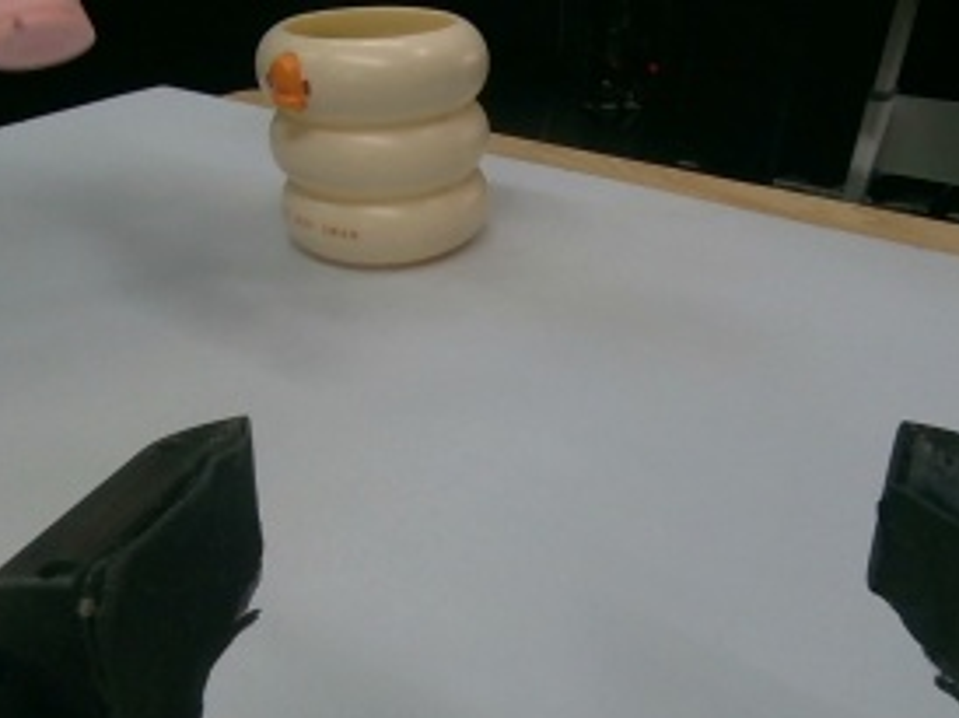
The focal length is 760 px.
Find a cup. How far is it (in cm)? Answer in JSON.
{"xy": [383, 131], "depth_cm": 32.2}
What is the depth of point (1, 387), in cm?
28.6
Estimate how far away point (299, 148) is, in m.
0.331
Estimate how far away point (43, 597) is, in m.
0.060
